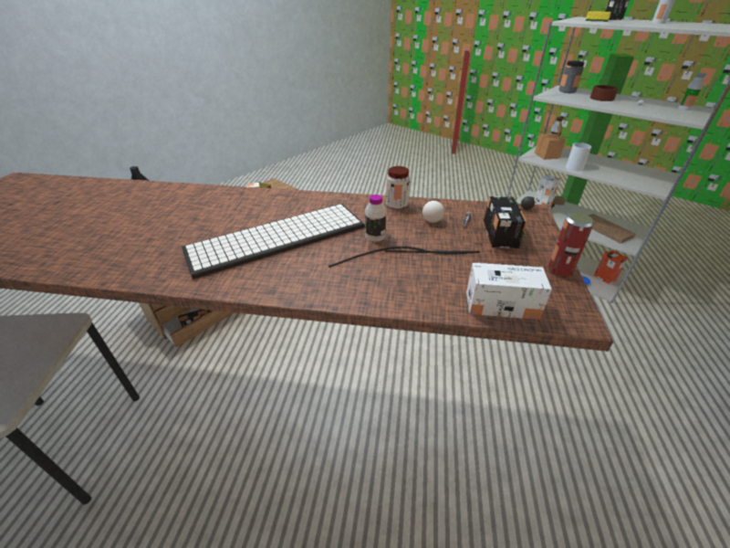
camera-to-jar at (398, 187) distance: 103.0 centimeters
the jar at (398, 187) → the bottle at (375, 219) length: 17.3 centimeters
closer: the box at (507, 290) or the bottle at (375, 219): the box
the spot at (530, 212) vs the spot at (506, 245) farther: the spot at (530, 212)
